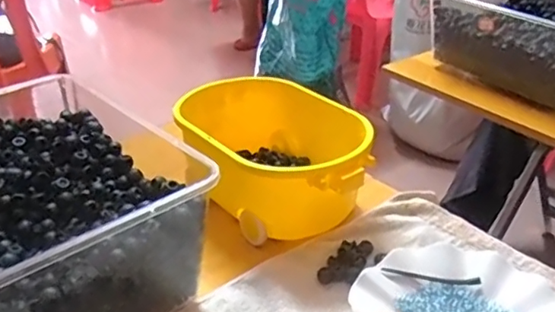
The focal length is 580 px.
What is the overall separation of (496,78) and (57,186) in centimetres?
74.6

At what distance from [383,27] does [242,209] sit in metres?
1.38

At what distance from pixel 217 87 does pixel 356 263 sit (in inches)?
11.03

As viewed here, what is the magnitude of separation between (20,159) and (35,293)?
0.636ft

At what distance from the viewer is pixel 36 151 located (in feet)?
1.89

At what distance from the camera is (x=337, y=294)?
542 mm

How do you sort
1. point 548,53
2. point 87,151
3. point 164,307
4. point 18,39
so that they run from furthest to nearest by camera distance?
point 18,39
point 548,53
point 87,151
point 164,307

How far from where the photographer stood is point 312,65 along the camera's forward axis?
5.619ft

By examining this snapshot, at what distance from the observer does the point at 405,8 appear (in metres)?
1.58

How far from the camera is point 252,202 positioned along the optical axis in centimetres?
57.5

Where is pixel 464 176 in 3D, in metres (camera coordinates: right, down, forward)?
(0.415, 0.045, 1.279)

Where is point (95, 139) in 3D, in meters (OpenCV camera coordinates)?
(-0.183, -0.016, 0.580)

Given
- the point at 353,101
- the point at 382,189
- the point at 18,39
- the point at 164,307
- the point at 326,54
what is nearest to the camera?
the point at 164,307

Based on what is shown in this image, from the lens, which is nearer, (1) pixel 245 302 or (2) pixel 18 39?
(1) pixel 245 302

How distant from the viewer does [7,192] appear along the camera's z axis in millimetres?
538

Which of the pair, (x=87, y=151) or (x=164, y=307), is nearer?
(x=164, y=307)

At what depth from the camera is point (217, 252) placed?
0.61 meters

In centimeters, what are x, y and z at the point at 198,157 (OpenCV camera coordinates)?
(-6.6, 0.1, 48.3)

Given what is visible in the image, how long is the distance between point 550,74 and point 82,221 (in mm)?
748

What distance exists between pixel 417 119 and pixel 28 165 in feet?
4.20

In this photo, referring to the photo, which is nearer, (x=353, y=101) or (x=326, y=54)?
(x=326, y=54)

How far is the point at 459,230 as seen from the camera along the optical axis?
621 millimetres

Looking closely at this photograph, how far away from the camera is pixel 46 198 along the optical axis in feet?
1.75
